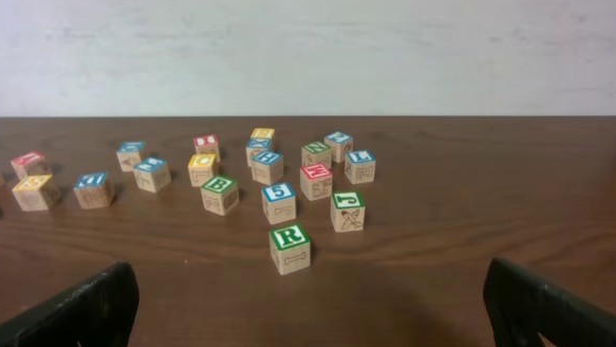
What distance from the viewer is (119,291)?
8.2 centimetres

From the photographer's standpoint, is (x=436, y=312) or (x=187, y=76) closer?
(x=436, y=312)

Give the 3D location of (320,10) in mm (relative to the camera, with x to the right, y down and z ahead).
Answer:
(20, -252, 524)

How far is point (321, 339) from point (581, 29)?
0.601m

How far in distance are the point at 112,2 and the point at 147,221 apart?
1.236 ft

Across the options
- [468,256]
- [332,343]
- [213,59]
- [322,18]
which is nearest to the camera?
[332,343]

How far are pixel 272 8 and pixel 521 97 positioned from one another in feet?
1.457

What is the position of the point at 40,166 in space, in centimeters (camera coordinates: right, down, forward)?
(-35.0, -0.9, 44.2)

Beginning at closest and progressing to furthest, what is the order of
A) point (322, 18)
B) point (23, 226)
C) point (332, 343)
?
point (332, 343), point (23, 226), point (322, 18)

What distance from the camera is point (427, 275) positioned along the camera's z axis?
0.307 meters

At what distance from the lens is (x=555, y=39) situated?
0.533 m

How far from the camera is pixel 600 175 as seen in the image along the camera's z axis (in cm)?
43.4

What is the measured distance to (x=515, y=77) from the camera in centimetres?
56.8

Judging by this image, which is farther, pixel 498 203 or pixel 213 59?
pixel 213 59

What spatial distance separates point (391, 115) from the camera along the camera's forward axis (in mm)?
608

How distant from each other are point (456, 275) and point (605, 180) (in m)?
0.278

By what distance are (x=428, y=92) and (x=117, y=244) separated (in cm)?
51.2

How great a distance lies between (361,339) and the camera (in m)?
0.258

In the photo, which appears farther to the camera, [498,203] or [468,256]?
[498,203]

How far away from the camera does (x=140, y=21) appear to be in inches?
21.30

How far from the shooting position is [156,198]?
41.5 centimetres

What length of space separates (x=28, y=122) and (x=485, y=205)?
781 millimetres

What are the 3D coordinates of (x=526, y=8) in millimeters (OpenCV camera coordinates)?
(330, -248, 512)
